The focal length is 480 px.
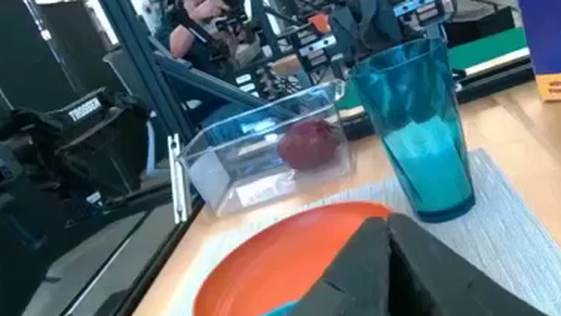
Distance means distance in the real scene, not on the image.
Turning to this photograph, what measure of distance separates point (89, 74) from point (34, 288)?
1759mm

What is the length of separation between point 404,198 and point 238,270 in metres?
0.19

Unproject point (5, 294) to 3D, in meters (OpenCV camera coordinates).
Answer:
(-1.493, 0.749, 2.787)

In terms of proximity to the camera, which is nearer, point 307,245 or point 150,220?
point 307,245

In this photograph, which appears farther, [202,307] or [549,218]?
[202,307]

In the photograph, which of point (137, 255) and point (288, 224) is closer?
point (288, 224)

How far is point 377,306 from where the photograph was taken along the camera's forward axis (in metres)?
0.07

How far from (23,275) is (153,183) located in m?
2.52

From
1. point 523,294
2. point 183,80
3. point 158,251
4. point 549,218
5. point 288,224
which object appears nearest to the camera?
point 523,294

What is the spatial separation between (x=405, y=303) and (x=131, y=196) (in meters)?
0.89

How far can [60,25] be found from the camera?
384.6 cm

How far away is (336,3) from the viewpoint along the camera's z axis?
0.56 m

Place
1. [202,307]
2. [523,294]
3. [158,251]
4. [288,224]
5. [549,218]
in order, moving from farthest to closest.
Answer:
[158,251]
[288,224]
[202,307]
[549,218]
[523,294]

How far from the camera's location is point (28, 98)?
3.36 m

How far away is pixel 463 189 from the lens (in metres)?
0.42

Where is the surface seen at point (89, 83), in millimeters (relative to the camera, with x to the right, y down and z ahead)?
(-1482, -583, 3960)

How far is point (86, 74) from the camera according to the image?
3961 millimetres

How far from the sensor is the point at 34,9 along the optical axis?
357.6 cm

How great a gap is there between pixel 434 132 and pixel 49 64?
3.60 metres

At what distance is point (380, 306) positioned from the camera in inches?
2.56

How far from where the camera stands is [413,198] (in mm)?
441

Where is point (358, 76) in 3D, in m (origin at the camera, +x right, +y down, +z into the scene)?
(0.067, -0.070, 0.406)
